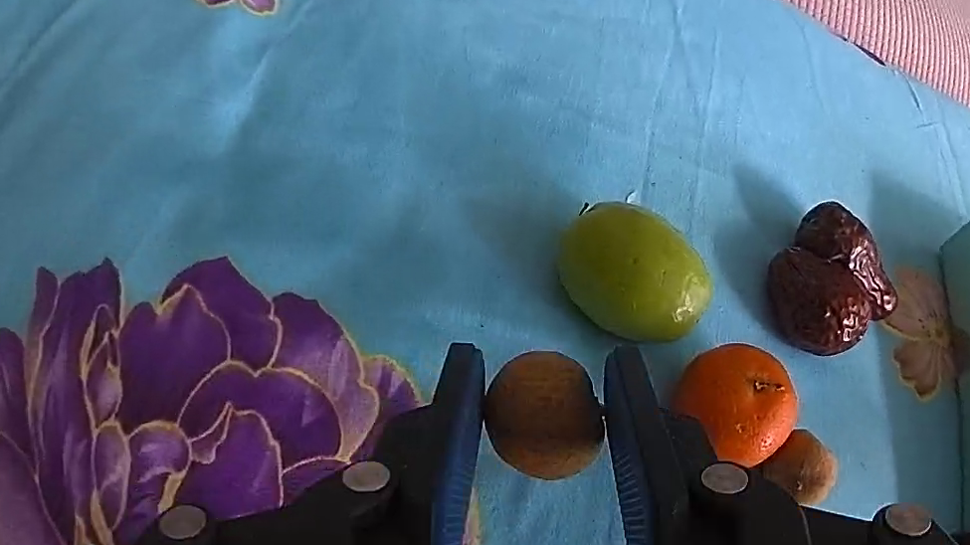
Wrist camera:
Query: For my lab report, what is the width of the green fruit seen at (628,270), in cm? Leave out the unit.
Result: 4.9
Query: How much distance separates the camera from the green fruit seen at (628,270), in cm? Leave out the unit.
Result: 17.7
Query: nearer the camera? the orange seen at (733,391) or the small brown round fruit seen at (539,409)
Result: small brown round fruit
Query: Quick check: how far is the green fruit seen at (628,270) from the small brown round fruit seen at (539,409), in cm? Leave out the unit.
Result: 6.9
